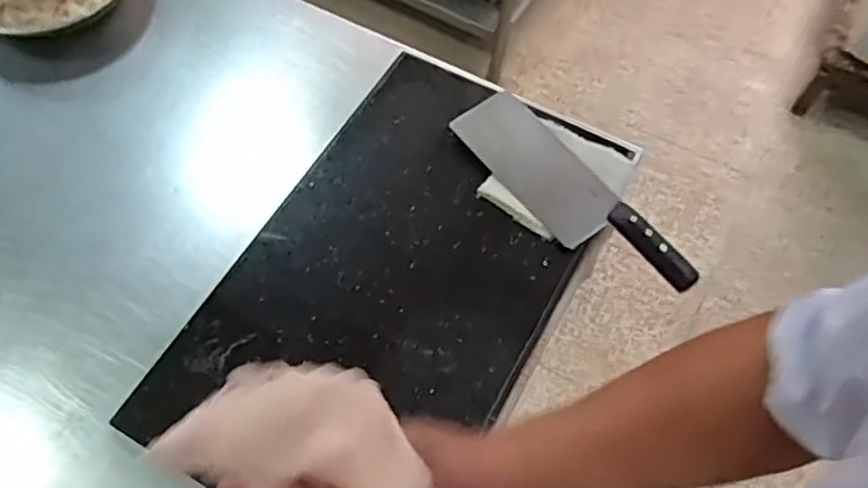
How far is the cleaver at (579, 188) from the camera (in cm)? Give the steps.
Edges: (482, 101), (681, 292)
Physical size ≈ 30.3 cm
Apparent size = √((681 - 482)² + (292 - 101)²) = 276 px
Focal length ≈ 660 px
Distance = focal length × physical size / apparent size = 660 × 30.3 / 276 = 72.5 cm
